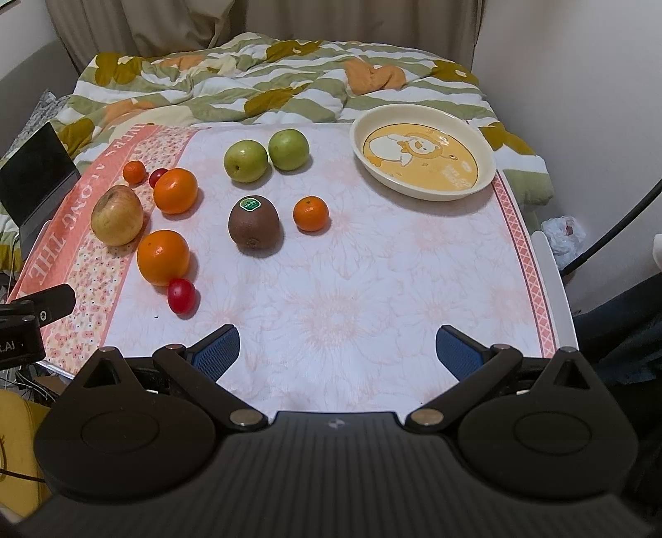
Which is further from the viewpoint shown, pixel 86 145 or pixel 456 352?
pixel 86 145

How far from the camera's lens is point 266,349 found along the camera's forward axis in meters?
0.262

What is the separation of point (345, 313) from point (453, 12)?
1.544 m

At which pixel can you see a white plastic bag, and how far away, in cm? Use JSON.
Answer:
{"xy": [565, 236], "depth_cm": 67.1}

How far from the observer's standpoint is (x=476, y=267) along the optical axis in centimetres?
31.3

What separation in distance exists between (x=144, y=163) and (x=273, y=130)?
21.7 cm

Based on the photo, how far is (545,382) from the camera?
0.061 m

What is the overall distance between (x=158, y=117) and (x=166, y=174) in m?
0.618

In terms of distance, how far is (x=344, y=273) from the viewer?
1.010 ft

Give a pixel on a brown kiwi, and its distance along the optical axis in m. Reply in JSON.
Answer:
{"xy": [253, 222], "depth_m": 0.293}

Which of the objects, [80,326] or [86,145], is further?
[86,145]

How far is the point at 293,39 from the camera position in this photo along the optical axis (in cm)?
125.6

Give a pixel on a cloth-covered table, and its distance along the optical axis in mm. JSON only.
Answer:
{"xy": [373, 290], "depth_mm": 298}

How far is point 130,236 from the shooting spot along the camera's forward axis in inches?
12.11

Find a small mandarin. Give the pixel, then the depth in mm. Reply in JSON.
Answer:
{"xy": [311, 214], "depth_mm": 317}

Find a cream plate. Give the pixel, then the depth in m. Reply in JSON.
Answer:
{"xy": [423, 152], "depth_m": 0.410}

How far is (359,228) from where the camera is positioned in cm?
34.0

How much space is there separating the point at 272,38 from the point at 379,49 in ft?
1.778

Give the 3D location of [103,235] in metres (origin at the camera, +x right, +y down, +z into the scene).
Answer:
(-0.267, -0.022, 0.282)

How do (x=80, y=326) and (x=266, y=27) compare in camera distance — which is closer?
(x=80, y=326)

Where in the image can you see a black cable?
(613, 232)

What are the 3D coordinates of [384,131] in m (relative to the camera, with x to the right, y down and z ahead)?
(0.074, -0.183, 0.432)

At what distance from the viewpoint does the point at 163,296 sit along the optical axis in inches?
11.29
